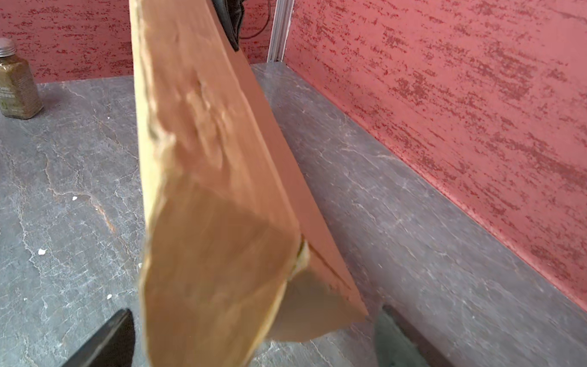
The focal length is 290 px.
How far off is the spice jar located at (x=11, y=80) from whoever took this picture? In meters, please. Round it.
0.39m

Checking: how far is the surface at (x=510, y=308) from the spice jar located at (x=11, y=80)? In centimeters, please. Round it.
77cm

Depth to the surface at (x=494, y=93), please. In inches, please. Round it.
19in

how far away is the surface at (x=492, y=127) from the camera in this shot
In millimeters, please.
494mm

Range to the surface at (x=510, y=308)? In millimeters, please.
422mm

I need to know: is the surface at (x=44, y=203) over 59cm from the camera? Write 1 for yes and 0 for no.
0

